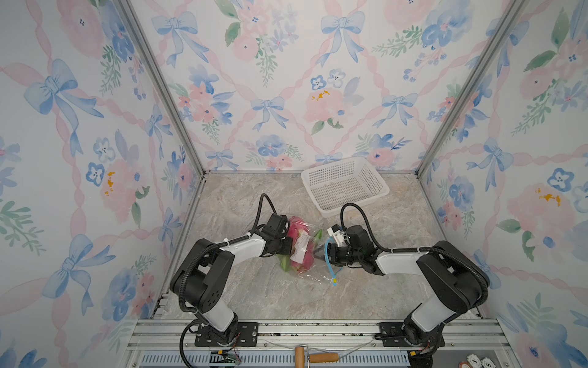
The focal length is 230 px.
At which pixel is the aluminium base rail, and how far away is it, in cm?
(258, 344), 74.5 cm
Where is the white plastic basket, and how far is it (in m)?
(340, 187), 1.156 m
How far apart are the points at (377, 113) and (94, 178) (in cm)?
102.2
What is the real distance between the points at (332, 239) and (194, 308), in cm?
51.5
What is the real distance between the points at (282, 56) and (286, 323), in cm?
95.1
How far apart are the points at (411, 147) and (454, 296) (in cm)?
85.0
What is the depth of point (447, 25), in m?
0.761
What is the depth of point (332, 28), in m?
0.772
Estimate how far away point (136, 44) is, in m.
0.759
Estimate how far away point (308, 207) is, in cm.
108.7
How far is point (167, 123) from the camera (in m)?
0.965
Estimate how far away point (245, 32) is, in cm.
77.7
